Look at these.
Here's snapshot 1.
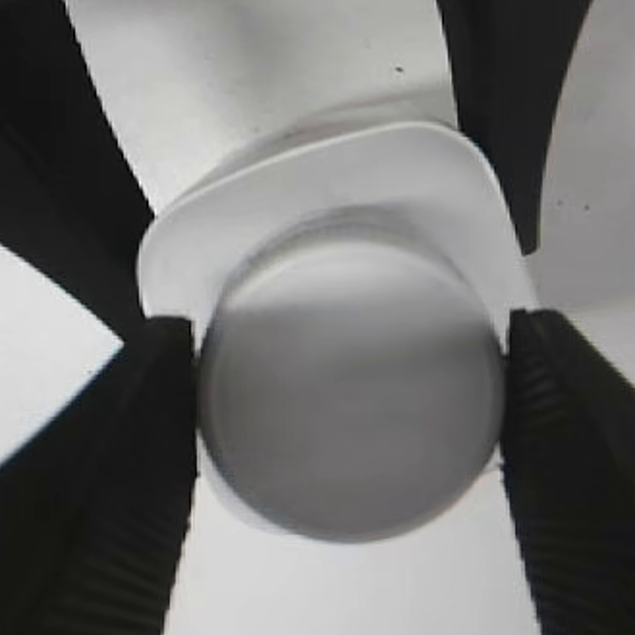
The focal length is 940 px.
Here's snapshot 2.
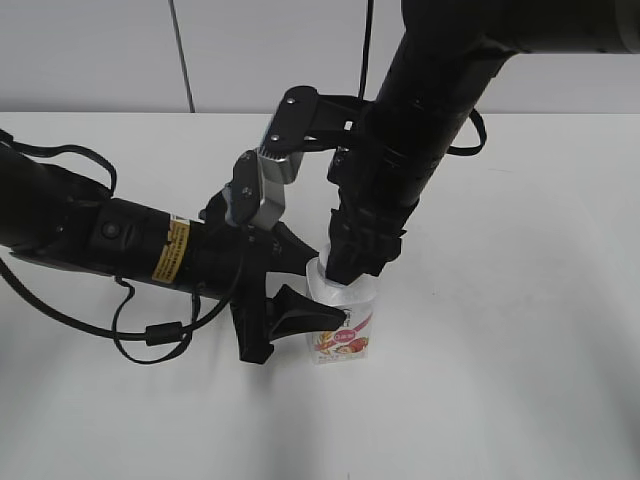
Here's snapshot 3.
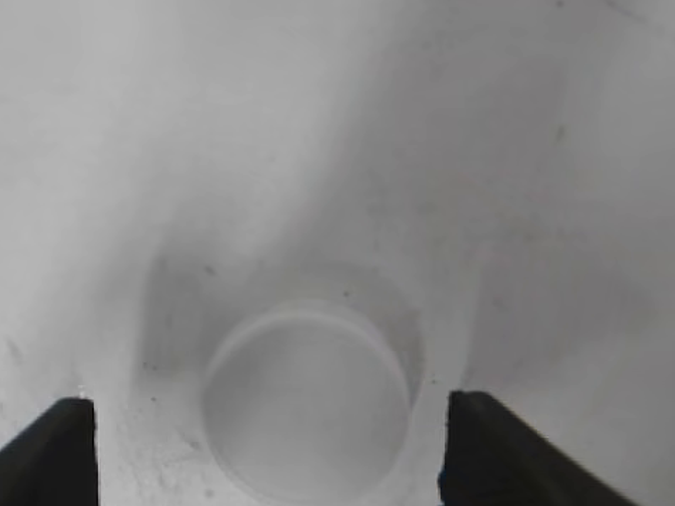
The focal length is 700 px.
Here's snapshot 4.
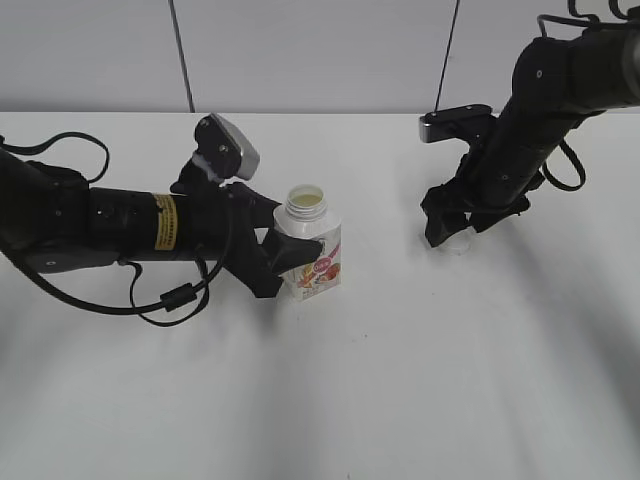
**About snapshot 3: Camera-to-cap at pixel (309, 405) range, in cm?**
approx. 13.6 cm

